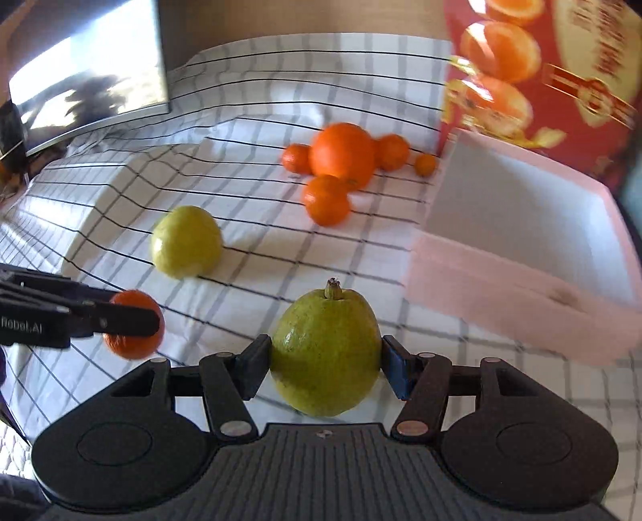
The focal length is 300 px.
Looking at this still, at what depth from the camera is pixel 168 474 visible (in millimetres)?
38

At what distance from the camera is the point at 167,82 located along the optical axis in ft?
1.03

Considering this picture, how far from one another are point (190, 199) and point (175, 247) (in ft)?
0.50

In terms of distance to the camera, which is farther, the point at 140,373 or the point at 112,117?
the point at 112,117

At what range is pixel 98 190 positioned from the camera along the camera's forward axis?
32.0 cm

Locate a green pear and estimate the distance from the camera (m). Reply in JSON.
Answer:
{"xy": [326, 353], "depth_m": 0.108}

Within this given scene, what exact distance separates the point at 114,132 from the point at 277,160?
44.1 centimetres

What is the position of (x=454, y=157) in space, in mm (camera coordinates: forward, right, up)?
(289, 141, 123)

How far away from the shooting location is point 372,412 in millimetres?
169

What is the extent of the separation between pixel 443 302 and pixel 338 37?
383 millimetres

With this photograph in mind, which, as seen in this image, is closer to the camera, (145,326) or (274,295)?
(145,326)

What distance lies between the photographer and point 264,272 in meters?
0.25

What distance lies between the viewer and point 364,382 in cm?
11.4

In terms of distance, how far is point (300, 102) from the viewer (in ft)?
1.19

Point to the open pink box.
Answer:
(521, 256)

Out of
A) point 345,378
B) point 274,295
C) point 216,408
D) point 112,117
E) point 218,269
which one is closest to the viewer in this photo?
point 216,408

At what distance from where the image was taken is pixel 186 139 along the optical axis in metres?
0.42

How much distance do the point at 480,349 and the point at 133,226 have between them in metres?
0.39

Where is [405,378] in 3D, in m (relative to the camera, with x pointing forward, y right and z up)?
(0.095, 0.028, -0.037)
